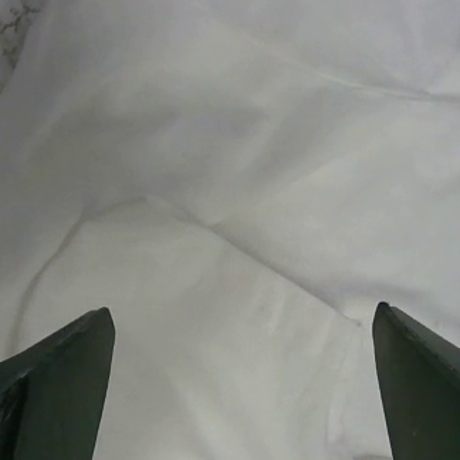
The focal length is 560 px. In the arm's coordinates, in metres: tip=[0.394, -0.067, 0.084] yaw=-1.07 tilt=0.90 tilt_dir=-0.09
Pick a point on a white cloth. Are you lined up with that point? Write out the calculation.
White cloth: at (274, 74)
Where the gripper would land if lowered vertically: (132, 277)
Gap right in the image ≈ 0.063 m
Gap up in the image ≈ 0.077 m
Image right, in the arm's axes = (cos(yaw), sin(yaw)) = (cos(-1.07), sin(-1.07)) = (0.480, -0.877)
Image up, in the arm's axes = (-sin(yaw), cos(yaw)) = (0.877, 0.480)
Move = gap right × image right + gap up × image up = 0.063 × (0.480, -0.877) + 0.077 × (0.877, 0.480) = (0.098, -0.018) m
Goal = tip + move = (0.394, -0.067) + (0.098, -0.018) = (0.492, -0.085) m
Distance to move = √(0.098² + (-0.018)²) = 0.100 m
Lined up (within 0.02 m)? 0.100 ≥ 0.02, so no
